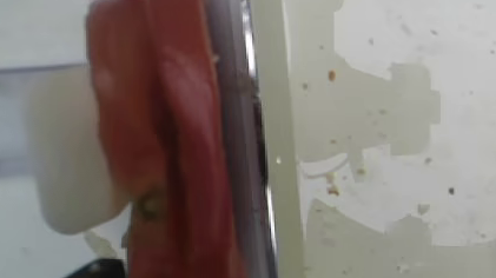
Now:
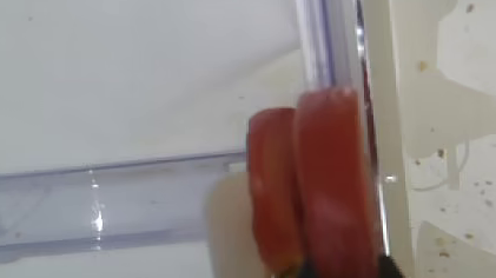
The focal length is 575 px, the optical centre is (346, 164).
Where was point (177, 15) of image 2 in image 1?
out of view
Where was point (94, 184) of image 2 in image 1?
out of view
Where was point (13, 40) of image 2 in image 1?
out of view
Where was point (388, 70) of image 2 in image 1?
out of view
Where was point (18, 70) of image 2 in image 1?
out of view
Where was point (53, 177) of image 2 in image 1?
out of view
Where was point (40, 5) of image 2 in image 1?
out of view
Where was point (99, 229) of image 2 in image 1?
out of view
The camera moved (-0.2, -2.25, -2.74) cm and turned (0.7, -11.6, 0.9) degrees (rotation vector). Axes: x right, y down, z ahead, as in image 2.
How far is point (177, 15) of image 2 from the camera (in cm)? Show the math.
Same point in image 1: out of view, so can't triangulate
Depth ≈ 21.0 cm
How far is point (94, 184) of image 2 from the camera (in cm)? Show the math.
Same point in image 1: out of view, so can't triangulate
Depth ≈ 22.9 cm
